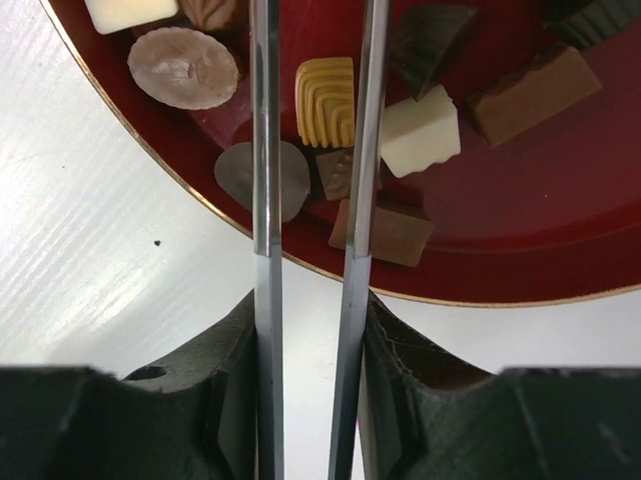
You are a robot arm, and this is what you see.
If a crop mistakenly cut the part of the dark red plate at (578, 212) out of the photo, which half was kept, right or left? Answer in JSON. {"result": "left"}
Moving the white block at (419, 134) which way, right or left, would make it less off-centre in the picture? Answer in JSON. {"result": "left"}
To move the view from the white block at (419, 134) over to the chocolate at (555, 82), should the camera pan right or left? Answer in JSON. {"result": "right"}
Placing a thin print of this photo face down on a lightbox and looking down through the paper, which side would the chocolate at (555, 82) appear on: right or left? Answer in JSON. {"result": "left"}
